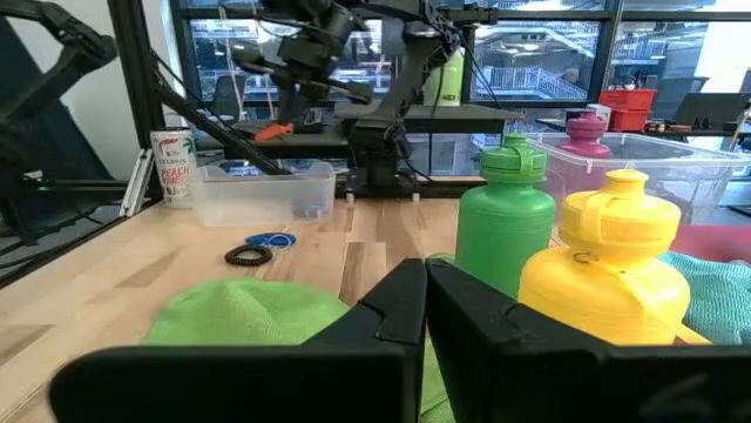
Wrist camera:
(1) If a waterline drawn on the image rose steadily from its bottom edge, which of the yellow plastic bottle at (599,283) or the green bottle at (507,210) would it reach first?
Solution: the yellow plastic bottle
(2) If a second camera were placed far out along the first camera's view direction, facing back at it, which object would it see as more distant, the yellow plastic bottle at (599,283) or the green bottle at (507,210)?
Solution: the yellow plastic bottle
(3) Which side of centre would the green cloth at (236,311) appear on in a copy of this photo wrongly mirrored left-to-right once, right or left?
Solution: right
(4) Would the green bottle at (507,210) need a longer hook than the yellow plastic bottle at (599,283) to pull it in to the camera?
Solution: yes
